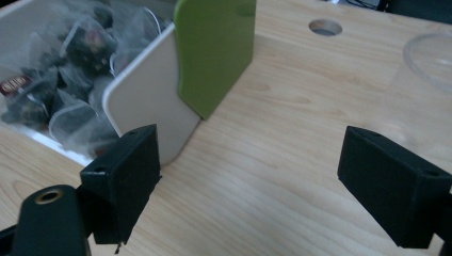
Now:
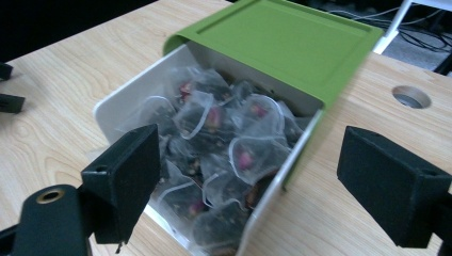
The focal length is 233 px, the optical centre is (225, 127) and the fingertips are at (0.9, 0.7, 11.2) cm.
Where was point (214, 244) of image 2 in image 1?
[98, 143]
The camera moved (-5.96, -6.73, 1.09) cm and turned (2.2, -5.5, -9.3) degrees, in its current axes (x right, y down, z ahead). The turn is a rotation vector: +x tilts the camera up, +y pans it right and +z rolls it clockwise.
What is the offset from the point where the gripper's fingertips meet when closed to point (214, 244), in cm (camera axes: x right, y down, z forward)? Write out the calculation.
Match in image 1: (98, 143)
Lens distortion: small
With the camera's turn undone = (98, 143) rotated by (-2.2, 5.5, 9.3) degrees = (124, 133)
Parallax in y = 133 − 244 = -111 px
Pixels from centre = 133 − 127 = 6 px
Depth = (focal length × move down − pixels from centre × move ahead) ÷ parallax = (233 × (-6.73) − 6 × 1.09) ÷ (-111) = (-1568.09 − 6.54) ÷ (-111) = -1574.63 ÷ (-111) = 14.2 cm
Right of the camera = (x − centre x) × depth ÷ focal length = (214 − 225) × 14.2 ÷ 233 = -0.7 cm
Down from the camera = (y − centre y) × depth ÷ focal length = (244 − 127) × 14.2 ÷ 233 = 7.1 cm
Offset = (right, down, depth) − fingertips = (-0.7, 7.1, 14.2) − (0.9, 0.7, 11.2) = (-1.6, 6.4, 3.0) cm
Between the fingers? no
